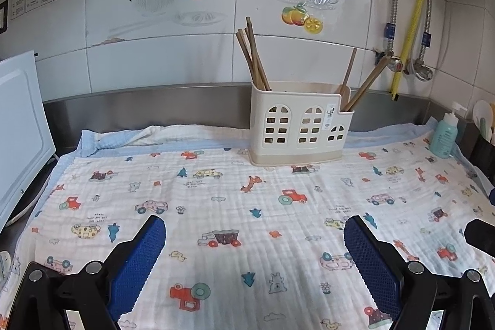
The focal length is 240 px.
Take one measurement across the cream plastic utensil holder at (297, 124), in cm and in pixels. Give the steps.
Actual size ≈ 15.3 cm
Edge pixels: (300, 164), (302, 82)
Size in the image = √((302 − 300)² + (164 − 82)²) = 82 px
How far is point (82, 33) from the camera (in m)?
0.36
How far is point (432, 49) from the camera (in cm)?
52.8
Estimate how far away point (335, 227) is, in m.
0.31
